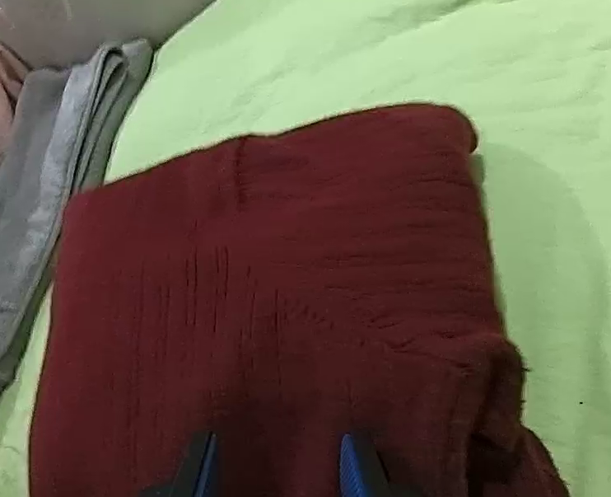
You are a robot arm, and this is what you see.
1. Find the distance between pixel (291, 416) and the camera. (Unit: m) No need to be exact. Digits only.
0.14
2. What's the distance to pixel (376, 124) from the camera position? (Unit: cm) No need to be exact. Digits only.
22
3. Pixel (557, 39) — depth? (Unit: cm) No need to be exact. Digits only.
24
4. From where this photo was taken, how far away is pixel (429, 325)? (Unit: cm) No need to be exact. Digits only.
14
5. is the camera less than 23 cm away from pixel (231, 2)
no
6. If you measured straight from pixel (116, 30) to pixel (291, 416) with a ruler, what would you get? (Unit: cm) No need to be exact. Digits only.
64
